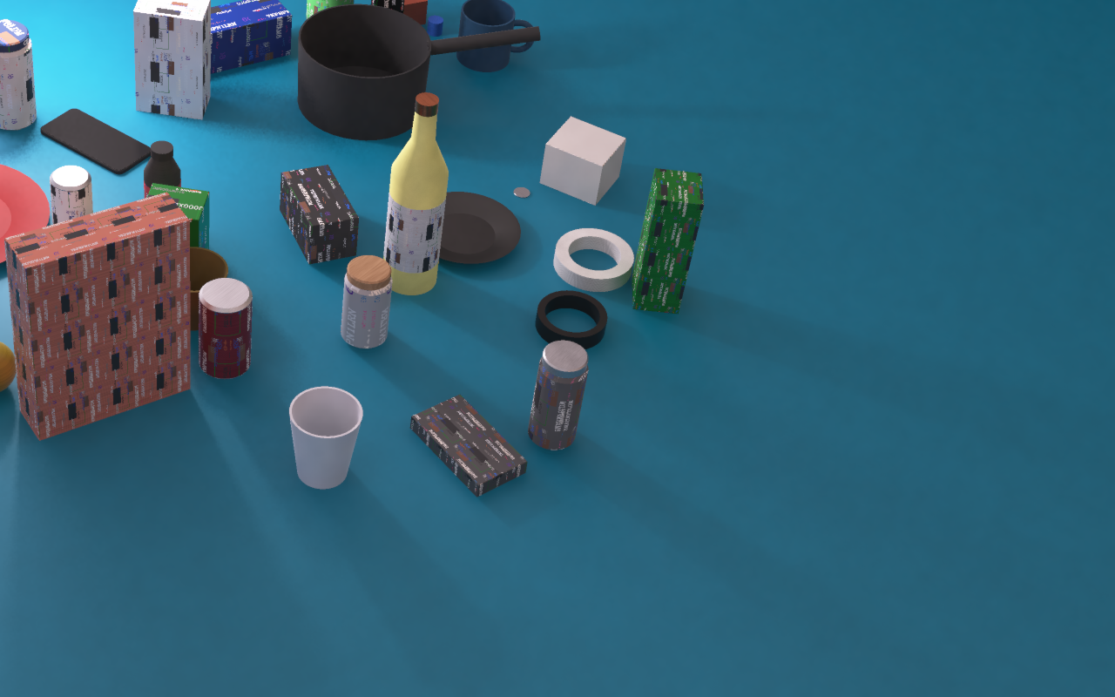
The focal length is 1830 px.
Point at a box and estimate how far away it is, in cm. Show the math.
Location: (319, 214)
Edges: (290, 229), (346, 199)
Size in pixels = √((346 - 290)² + (229 - 199)²) = 64 px
Real size ≈ 9.2 cm
Depth = focal length × real size / size in pixels = 1830 × 9.2 / 64 = 263.1 cm
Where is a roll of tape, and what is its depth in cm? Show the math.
Location: (590, 276)
Edges: (554, 252), (631, 267)
Size in pixels = √((631 - 554)² + (267 - 252)²) = 78 px
Real size ≈ 11.1 cm
Depth = focal length × real size / size in pixels = 1830 × 11.1 / 78 = 260.4 cm
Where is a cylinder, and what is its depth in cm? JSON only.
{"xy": [435, 25], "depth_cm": 299.1}
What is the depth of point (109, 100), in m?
2.761
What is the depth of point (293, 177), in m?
2.572
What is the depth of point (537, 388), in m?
2.290
